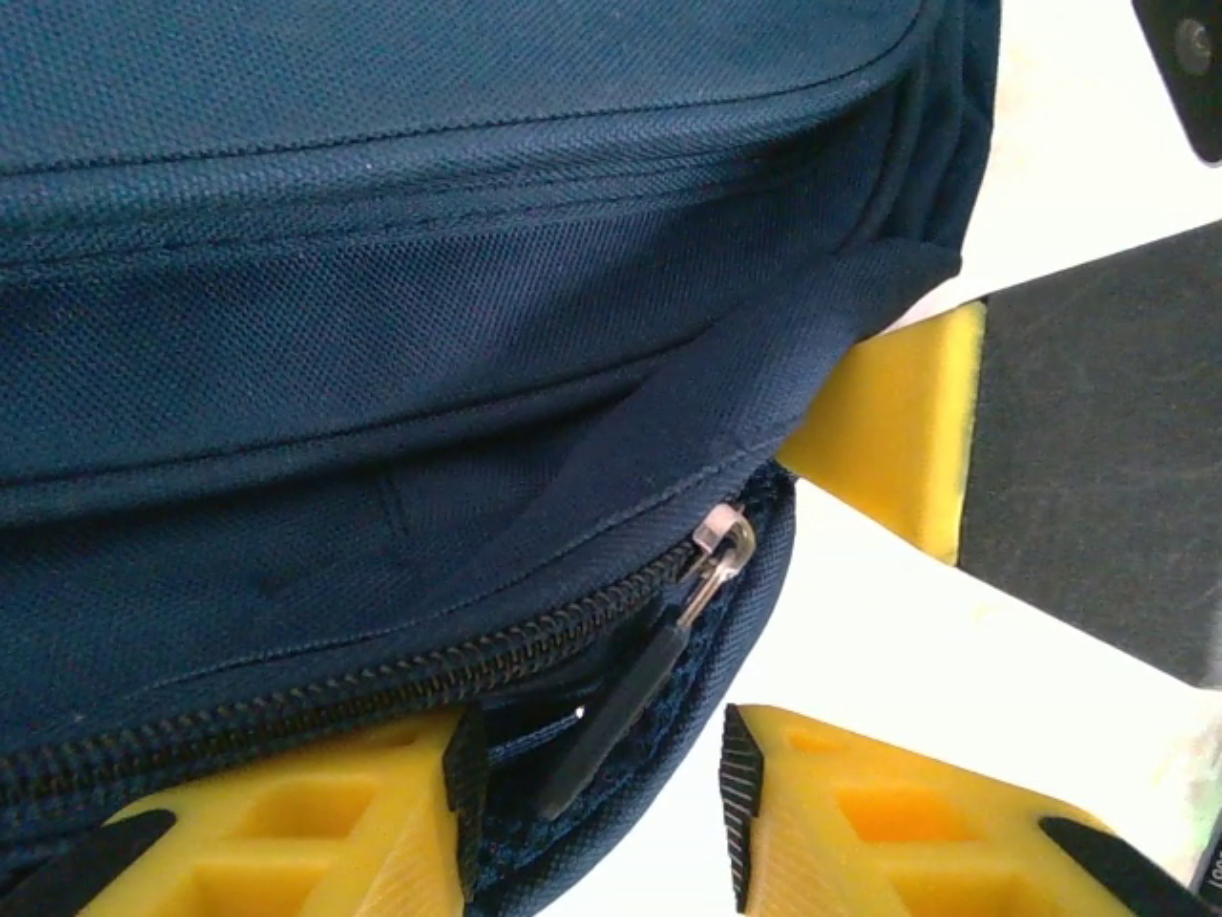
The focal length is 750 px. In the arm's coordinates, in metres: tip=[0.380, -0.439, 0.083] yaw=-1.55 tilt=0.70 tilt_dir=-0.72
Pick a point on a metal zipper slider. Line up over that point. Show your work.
Metal zipper slider: pixel (625, 705)
Where the gripper would land: (577, 723)
Error right in the picture ≈ 0.007 m
Error up in the picture ≈ 0.002 m
Picture right, in the arm's axes = (cos(yaw), sin(yaw)) = (cos(-1.55), sin(-1.55)) = (0.021, -1.000)
Picture up, in the arm's axes = (-sin(yaw), cos(yaw)) = (1.000, 0.021)
Move = error right × picture right + error up × picture up = 0.007 × (0.021, -1.000) + 0.002 × (1.000, 0.021) = (0.002, -0.007) m
Goal = tip + move = (0.380, -0.439) + (0.002, -0.007) = (0.382, -0.446) m
Distance to move = √(0.002² + (-0.007)²) = 0.007 m
Lined up before the move (within 0.02 m)? 0.007 < 0.02, so yes
